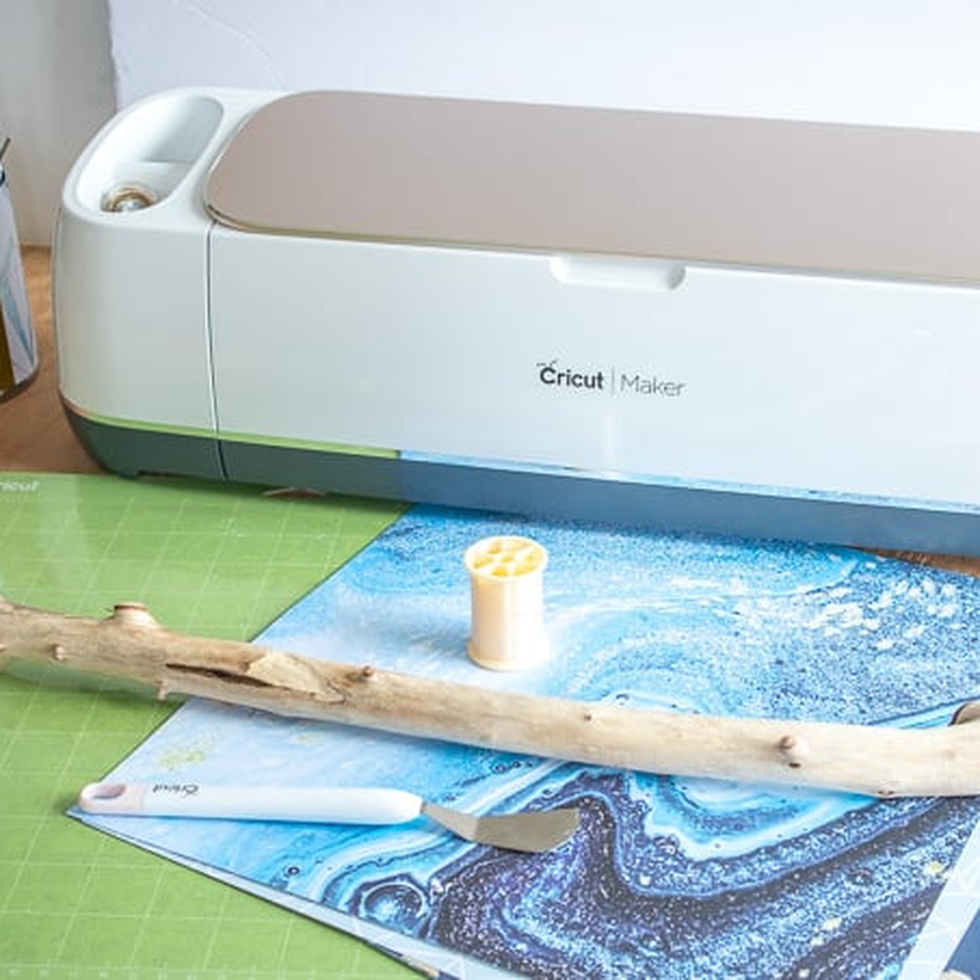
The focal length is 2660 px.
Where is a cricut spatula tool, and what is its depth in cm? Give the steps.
Position in the image: (327, 810)
Endpoints: (81, 792), (574, 827)
Apparent size = √((574 − 81)² + (827 − 792)²) = 494 px
Actual size ≈ 19.8 cm
Depth = focal length × actual size / apparent size = 2660 × 19.8 / 494 = 106.6 cm
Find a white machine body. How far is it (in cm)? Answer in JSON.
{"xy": [678, 323], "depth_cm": 117.0}
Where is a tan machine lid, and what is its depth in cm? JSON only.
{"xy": [743, 195], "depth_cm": 120.0}
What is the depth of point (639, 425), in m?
1.196
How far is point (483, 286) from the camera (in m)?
1.181
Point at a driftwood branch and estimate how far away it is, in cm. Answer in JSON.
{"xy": [613, 732], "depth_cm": 108.9}
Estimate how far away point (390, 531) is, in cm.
124.5
